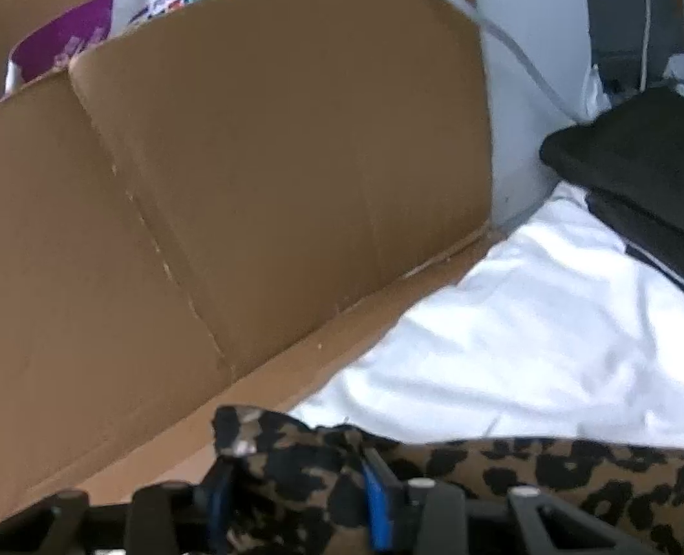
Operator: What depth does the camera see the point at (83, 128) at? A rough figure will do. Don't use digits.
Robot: Eighteen centimetres
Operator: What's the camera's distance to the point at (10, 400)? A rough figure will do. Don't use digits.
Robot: Twenty-two centimetres
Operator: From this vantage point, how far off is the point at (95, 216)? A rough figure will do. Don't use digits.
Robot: Twenty-one centimetres
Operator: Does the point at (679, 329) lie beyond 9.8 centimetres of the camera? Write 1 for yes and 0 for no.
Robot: 1
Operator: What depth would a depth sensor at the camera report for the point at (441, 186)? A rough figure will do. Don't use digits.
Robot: Thirty-two centimetres
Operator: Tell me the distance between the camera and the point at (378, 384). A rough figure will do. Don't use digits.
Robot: Twenty-five centimetres
